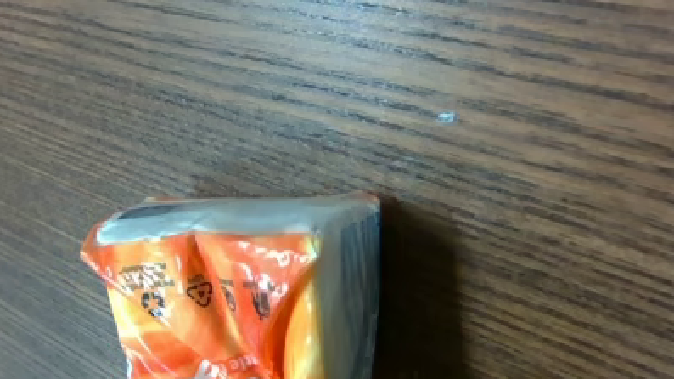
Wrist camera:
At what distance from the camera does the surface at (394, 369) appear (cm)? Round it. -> about 10 centimeters
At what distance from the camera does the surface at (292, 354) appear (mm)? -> about 79 millimeters
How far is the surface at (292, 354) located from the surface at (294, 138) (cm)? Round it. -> about 4 centimeters
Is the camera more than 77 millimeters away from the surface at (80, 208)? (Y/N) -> Y
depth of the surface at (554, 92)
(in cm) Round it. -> about 8 centimeters
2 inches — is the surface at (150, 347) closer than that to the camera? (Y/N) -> N
